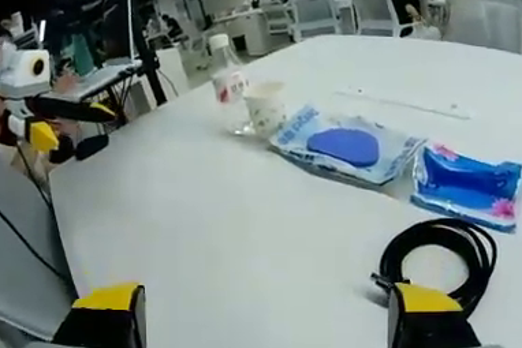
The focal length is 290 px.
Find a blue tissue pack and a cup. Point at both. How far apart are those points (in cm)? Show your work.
Blue tissue pack: pixel (462, 187), depth ≈ 26.8 cm
Cup: pixel (263, 98), depth ≈ 42.3 cm
Offset in the image plane ≈ 25.5 cm
Depth offset = 42.3 - 26.8 = 15.5 cm
Distance = √(offset in the image plane² + depth offset²) = √(25.5² + 15.5²) = 29.8 cm
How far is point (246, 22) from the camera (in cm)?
428.5
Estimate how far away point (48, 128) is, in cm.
26.5
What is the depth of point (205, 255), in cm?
29.2
